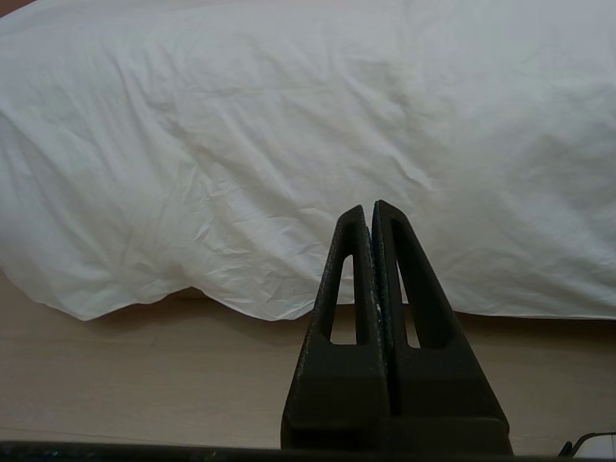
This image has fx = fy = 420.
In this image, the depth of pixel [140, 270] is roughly 75.4 cm.
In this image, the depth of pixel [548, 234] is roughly 53.6 cm.
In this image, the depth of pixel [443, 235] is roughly 57.2 cm.
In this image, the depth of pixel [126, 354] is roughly 93.3 cm.
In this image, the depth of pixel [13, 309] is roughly 109.7 cm.
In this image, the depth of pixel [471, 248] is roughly 57.1 cm.
